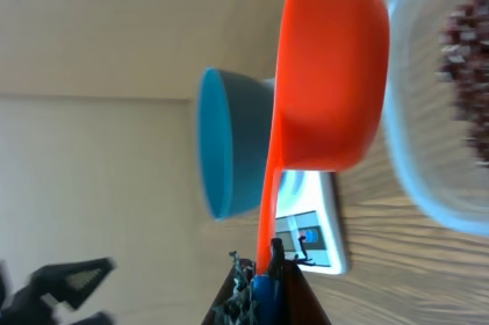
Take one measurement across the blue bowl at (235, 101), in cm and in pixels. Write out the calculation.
True span ≈ 14.4 cm
Opposite edges: (222, 218), (239, 75)
Span in the image = √((239 − 222)² + (218 − 75)²) = 144 px
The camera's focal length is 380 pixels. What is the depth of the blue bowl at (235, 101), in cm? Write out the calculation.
Distance from the camera = focal length × true span / span in the image = 380 × 14.4 / 144 = 38.0 cm
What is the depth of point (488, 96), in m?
0.174
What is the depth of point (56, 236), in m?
0.993
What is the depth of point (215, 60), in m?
0.836
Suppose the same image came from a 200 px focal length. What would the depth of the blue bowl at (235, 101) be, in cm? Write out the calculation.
Distance from the camera = focal length × true span / span in the image = 200 × 14.4 / 144 = 20.0 cm
